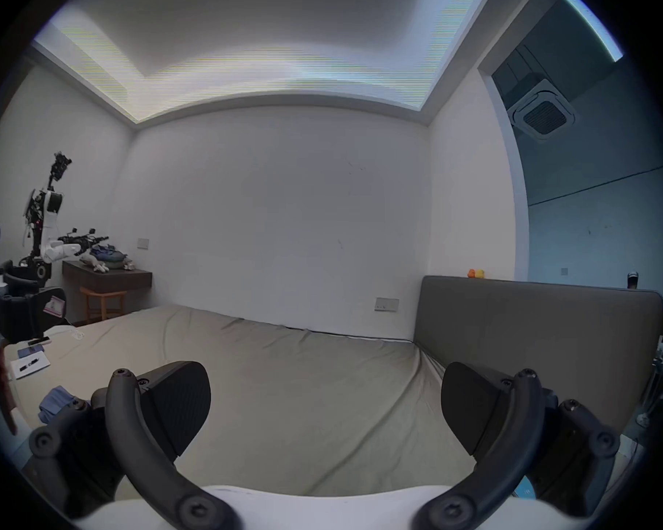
[INFO] the spot at pixel (271, 216) camera distance: 1.44 m
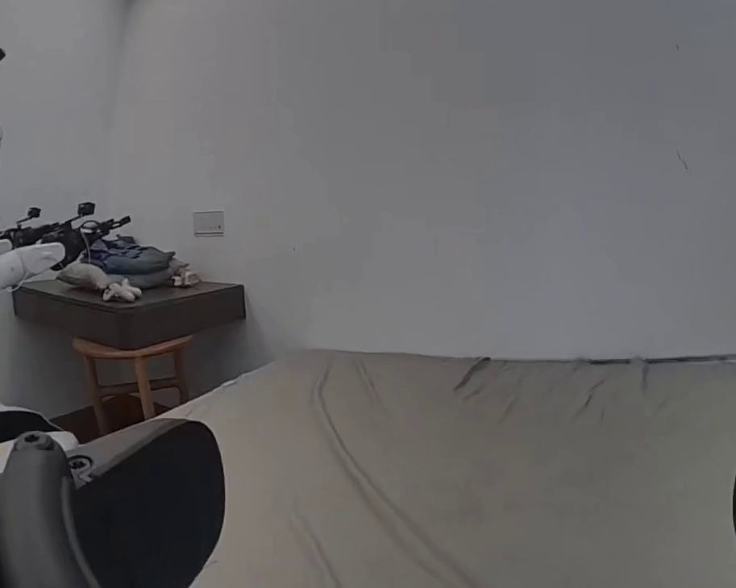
[INFO] the spot at pixel (376, 247) camera distance: 1.58 m
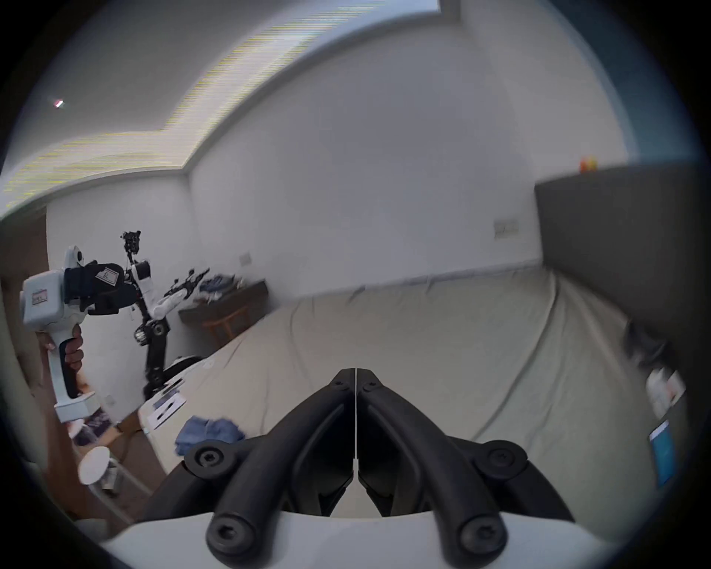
[INFO] the spot at pixel (487, 195) camera distance: 1.08 m
